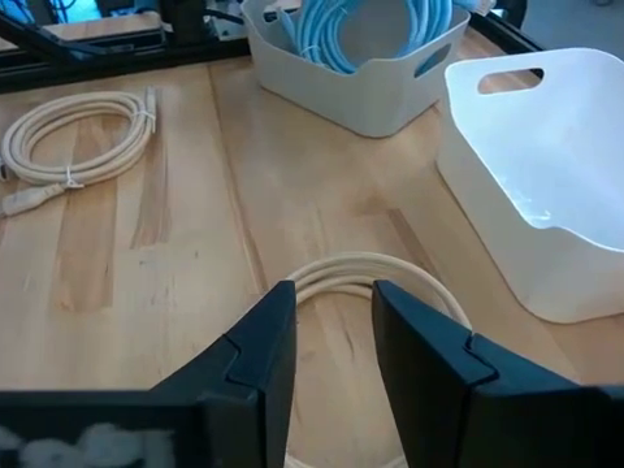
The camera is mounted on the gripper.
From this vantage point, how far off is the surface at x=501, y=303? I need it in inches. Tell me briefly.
10.9 inches.
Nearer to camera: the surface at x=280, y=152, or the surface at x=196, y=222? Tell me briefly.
The surface at x=196, y=222 is in front.
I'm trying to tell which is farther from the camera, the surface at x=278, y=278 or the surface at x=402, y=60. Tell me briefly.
It would be the surface at x=402, y=60.
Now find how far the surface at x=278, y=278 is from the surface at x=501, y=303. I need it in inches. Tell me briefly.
About 5.8 inches, straight-line.
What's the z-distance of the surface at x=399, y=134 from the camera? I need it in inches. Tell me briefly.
Estimated at 15.8 inches.
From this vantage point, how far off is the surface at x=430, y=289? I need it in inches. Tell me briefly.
About 10.0 inches from the camera.
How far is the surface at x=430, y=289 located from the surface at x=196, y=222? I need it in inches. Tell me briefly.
~7.1 inches
